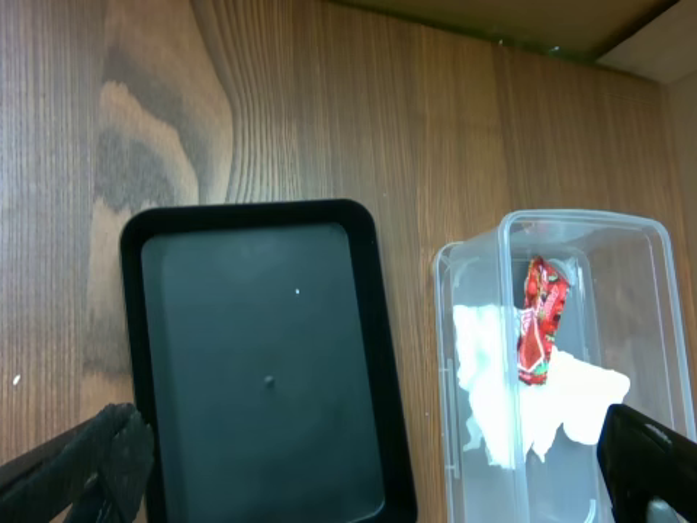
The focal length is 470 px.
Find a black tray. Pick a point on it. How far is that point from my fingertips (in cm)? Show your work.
Where the fingertips would meet: at (370, 428), depth ≈ 9.5 cm
Black tray: at (266, 372), depth ≈ 37.2 cm
Forward = object depth - fingertip depth = 37.2 - 9.5 = 27.7 cm
Right of the fingertips ≈ -8.5 cm
Down from the fingertips ≈ 5.4 cm
Total distance = √(forward² + right² + down²) = √(27.7² + (-8.5)² + 5.4²) = 29.5 cm
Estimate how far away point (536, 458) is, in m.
0.45
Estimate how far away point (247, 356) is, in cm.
36.9
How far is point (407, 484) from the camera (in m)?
0.39
